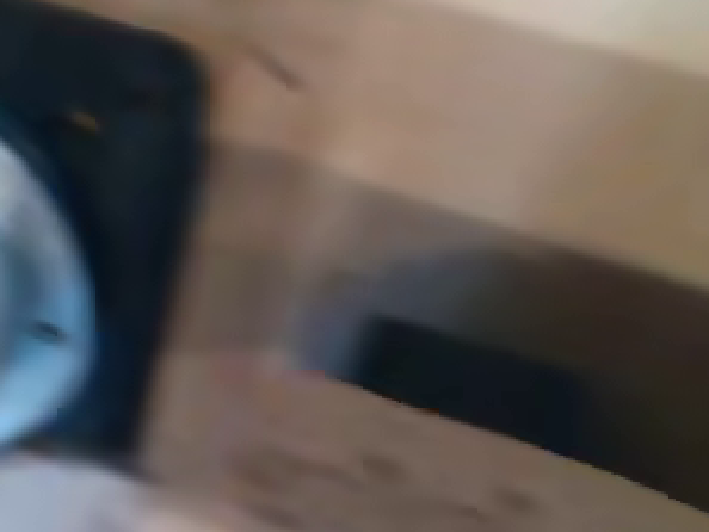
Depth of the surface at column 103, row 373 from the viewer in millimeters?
330 millimeters.
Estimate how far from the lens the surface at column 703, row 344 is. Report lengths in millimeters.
302 millimeters.
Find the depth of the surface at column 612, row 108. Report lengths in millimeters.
270 millimeters.
